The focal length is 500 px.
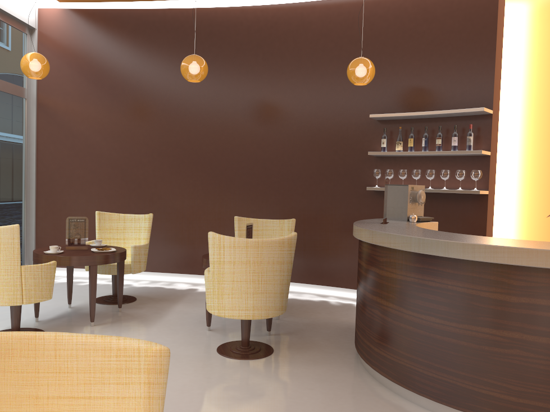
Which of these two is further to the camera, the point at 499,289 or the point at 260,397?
the point at 260,397

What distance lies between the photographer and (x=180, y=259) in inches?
277

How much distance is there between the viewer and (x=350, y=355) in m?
4.13

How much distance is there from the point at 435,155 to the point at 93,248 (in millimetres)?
3843

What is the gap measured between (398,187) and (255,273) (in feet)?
5.68

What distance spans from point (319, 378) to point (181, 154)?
167 inches

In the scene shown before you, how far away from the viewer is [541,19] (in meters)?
5.72

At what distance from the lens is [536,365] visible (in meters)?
2.72

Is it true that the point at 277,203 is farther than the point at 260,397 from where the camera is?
Yes

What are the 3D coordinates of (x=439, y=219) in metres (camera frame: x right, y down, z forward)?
(1.90, 0.15, 5.76)

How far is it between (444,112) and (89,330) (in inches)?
168

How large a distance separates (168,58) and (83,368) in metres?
6.29

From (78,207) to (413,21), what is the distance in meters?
5.14

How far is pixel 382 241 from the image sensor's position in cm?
341

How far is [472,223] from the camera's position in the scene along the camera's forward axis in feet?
18.1

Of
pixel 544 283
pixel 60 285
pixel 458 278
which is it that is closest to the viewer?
pixel 544 283

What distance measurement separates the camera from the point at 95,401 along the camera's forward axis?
4.10ft

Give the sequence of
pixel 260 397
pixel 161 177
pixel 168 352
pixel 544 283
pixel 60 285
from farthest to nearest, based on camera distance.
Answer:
pixel 161 177, pixel 60 285, pixel 260 397, pixel 544 283, pixel 168 352

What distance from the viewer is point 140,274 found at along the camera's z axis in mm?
7233

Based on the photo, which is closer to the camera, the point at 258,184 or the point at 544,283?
the point at 544,283

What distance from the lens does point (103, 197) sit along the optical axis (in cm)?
714

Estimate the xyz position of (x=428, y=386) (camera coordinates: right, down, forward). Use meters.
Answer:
(0.96, 1.13, 3.11)

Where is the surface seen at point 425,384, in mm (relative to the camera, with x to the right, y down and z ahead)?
(944, 1127, 3127)
